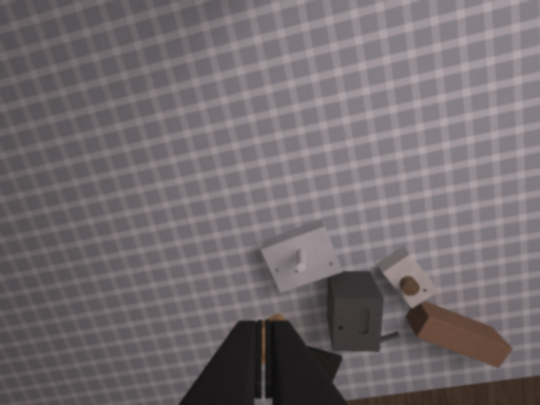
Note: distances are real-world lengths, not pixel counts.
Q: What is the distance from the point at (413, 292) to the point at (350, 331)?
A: 99 millimetres
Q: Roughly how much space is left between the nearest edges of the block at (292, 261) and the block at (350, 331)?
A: 8 millimetres
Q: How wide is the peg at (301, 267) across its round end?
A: 11 millimetres
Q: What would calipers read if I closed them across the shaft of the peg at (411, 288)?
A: 22 millimetres
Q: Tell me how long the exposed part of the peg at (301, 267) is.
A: 44 millimetres
